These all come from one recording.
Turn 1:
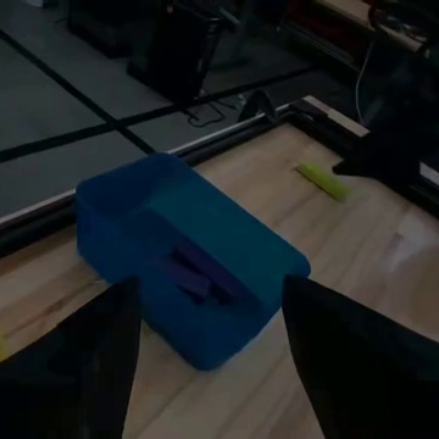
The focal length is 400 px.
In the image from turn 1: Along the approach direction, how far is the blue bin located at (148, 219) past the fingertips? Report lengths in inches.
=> 11.6 in
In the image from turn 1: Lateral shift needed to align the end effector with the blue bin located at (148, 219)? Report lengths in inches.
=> left 1.6 in
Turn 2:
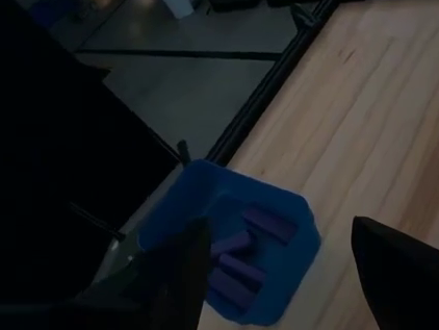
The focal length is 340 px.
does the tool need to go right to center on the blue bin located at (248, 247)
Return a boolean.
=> false
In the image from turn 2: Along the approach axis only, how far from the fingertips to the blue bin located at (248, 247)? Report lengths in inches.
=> 9.0 in
